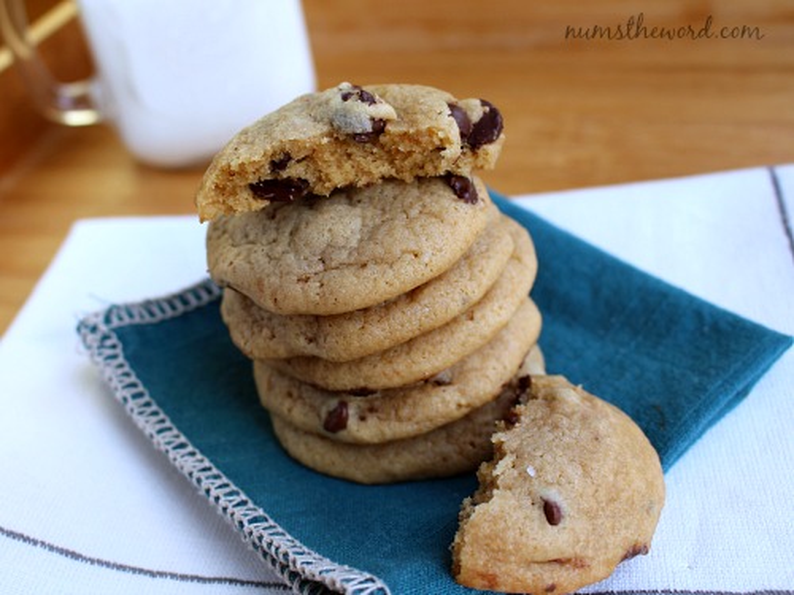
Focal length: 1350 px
In three-dimensional space, how far apart are the chocolate chip cookie at (351,146) and the stack of cookies at (375,278), in cm? Answer: Approximately 3.0 centimetres.
Estimate how far pixel (142,473) lies from the chocolate chip at (280,189) in the physical scene. Answer in cm. Answer: Approximately 8.2 centimetres.
Distance of the chocolate chip cookie at (351,146) from the lens, in cm? Answer: Approximately 29.7 centimetres.
